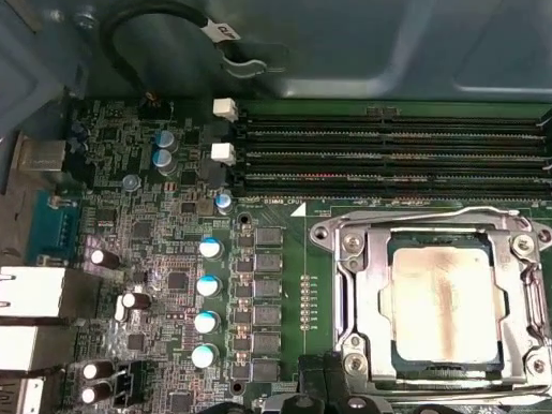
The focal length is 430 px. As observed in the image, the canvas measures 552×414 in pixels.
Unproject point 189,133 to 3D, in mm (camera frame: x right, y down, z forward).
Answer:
(-38, -33, 191)

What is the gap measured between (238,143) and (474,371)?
0.13m

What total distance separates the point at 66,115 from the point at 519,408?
223 millimetres

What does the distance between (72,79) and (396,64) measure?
12.3cm

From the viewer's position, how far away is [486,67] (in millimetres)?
168

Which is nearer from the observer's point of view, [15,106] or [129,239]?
[15,106]

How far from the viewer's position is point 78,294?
16.0 centimetres

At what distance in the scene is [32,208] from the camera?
17.1 centimetres

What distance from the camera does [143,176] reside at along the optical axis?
18.7cm

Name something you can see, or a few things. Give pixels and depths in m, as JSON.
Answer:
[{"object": "case wall", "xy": [384, 10], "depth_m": 0.143}, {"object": "cpu cover", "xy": [369, 298], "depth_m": 0.164}]

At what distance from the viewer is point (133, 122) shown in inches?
7.65

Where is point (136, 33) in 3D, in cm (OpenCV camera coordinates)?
(-5.0, -6.2, 15.4)

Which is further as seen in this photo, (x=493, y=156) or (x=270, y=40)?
(x=493, y=156)

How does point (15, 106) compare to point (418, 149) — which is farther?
point (418, 149)

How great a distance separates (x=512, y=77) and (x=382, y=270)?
10.0 cm

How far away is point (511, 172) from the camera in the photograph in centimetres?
17.7

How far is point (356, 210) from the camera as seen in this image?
0.18 metres

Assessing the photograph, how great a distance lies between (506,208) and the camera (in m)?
0.18
